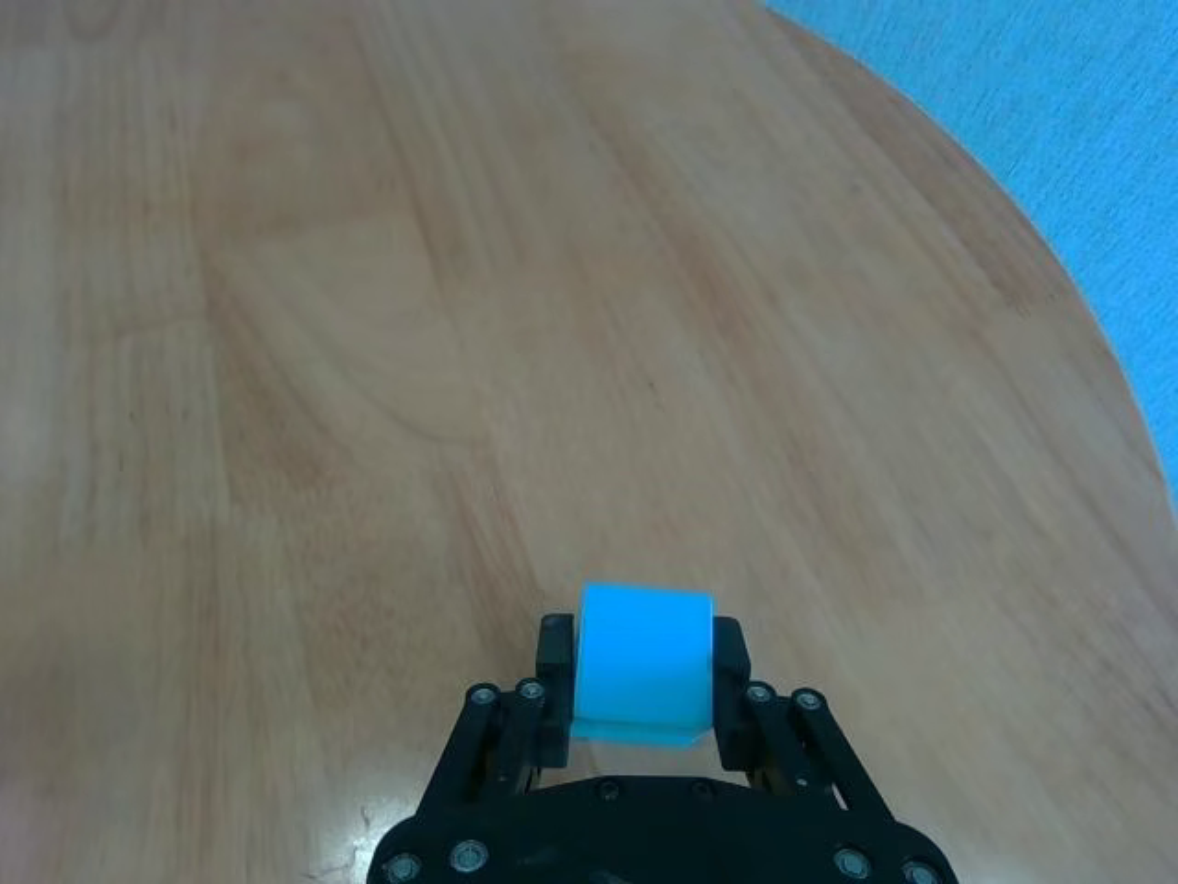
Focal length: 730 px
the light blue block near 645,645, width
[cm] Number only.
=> 3
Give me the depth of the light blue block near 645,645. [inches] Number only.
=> 6
